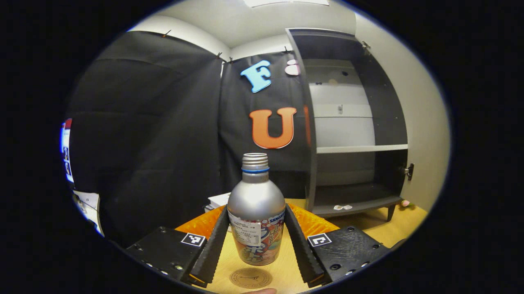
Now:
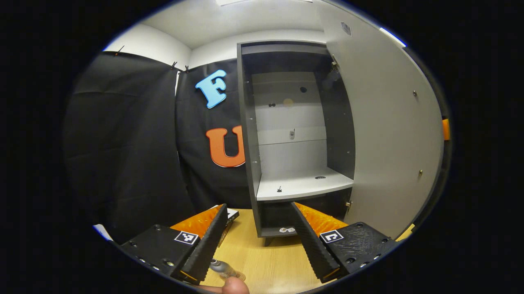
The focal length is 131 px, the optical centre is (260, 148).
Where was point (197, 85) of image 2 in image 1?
[242, 73]
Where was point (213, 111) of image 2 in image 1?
[257, 95]
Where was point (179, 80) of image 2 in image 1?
[224, 69]
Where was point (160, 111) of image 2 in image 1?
[205, 90]
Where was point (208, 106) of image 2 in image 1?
[253, 90]
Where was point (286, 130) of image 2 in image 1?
[334, 105]
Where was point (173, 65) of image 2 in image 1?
[218, 55]
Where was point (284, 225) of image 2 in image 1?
[339, 203]
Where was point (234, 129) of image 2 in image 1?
[279, 110]
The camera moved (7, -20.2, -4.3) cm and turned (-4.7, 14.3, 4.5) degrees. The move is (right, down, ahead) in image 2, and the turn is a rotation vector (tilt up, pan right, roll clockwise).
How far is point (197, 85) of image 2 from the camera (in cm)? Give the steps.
Match in image 1: (242, 73)
Lens distortion: too large to triangulate
Estimated depth ≈ 82.0 cm
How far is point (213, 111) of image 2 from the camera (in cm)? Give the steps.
Match in image 1: (257, 95)
Lens distortion: too large to triangulate
Estimated depth ≈ 83.8 cm
